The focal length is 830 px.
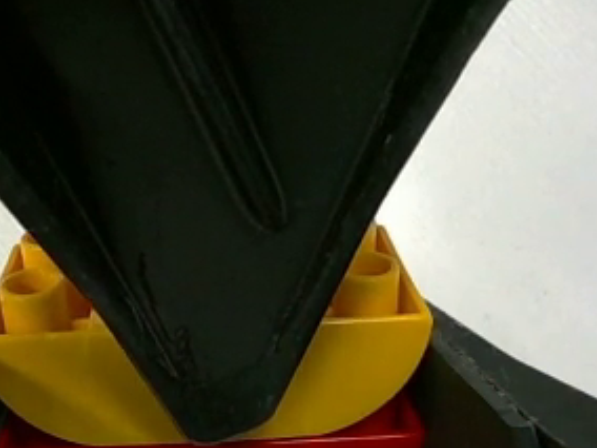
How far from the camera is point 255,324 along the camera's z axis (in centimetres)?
10.0

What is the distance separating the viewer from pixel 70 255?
87 millimetres

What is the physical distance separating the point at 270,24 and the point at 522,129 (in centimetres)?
27.6

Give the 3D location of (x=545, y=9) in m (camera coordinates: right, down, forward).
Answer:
(0.102, -0.090, 0.356)

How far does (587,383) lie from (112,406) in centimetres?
24.8

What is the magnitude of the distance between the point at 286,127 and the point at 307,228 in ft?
0.041

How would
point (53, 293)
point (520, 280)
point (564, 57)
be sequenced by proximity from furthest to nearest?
point (564, 57), point (520, 280), point (53, 293)

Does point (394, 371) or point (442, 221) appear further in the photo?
point (442, 221)

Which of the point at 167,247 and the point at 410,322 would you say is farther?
the point at 410,322

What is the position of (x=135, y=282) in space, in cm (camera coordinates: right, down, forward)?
(-1.9, 0.7, 9.3)

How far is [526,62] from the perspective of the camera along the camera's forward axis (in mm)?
349

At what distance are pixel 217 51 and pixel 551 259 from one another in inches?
10.66

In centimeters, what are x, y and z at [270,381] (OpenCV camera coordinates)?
(-0.4, 2.0, 10.4)

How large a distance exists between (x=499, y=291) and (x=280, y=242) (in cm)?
24.3

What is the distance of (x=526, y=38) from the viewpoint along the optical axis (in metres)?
0.351

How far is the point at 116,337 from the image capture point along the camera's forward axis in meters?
0.096

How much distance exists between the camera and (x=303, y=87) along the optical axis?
0.281 feet

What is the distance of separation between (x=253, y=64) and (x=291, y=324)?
33 mm

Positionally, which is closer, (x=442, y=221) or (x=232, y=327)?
(x=232, y=327)

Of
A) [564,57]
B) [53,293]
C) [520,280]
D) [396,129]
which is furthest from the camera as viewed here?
[564,57]

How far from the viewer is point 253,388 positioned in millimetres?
104

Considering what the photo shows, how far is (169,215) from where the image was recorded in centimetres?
9.0

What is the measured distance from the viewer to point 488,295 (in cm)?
32.3
